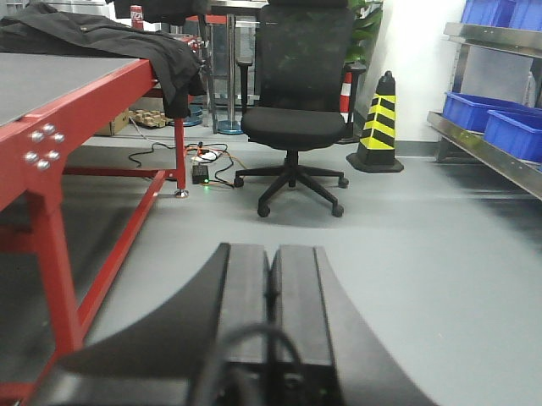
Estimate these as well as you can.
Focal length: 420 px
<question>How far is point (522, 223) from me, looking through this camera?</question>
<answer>204.1 centimetres</answer>
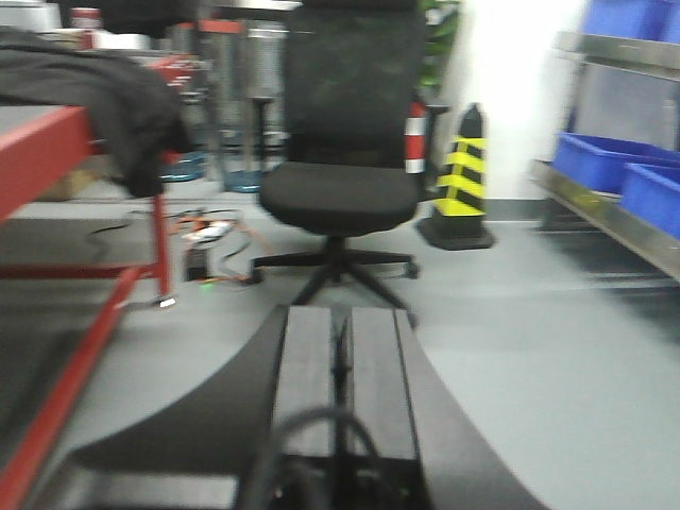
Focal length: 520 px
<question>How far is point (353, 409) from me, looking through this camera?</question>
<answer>8.8 centimetres</answer>
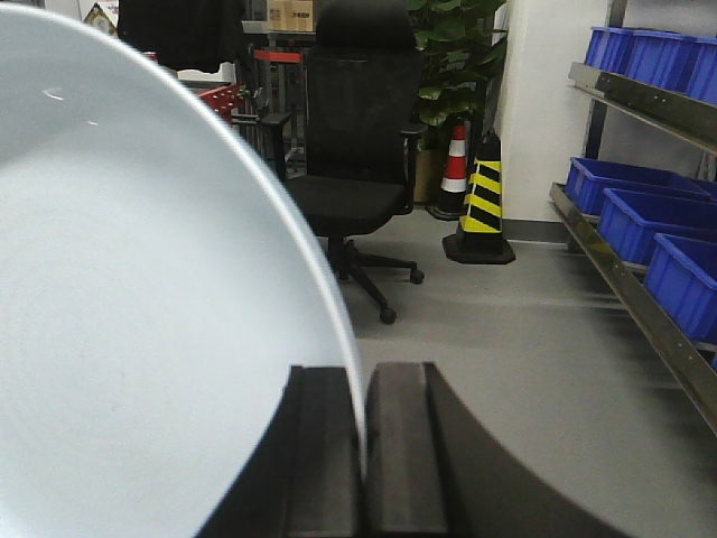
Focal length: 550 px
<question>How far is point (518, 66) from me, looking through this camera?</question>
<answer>258.0 centimetres</answer>
